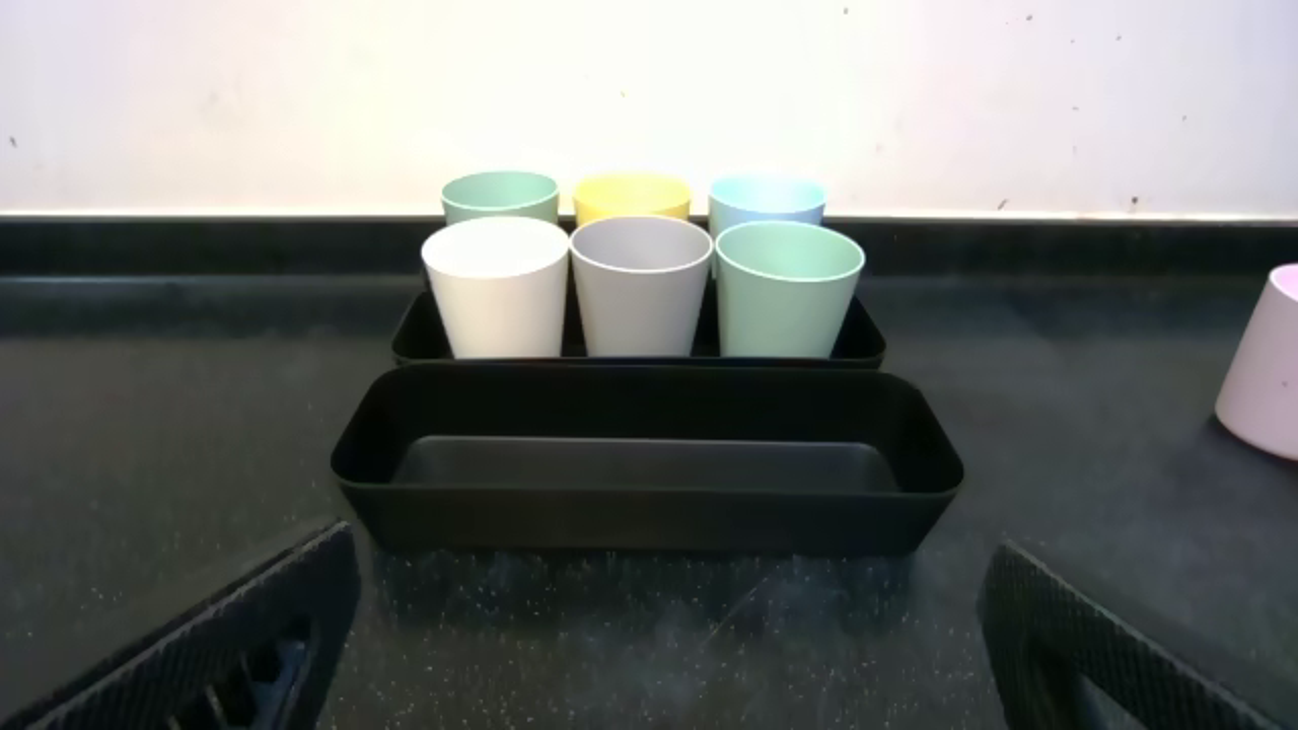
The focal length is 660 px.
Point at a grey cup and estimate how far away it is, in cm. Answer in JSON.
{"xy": [641, 254], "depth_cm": 37.1}
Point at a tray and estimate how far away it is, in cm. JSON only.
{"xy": [501, 455], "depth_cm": 33.8}
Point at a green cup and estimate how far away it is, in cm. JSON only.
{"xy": [763, 282], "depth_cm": 31.8}
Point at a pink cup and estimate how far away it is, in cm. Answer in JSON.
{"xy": [1260, 388], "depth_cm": 34.5}
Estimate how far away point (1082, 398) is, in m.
0.390
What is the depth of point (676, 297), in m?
0.337
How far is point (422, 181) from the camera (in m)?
0.484
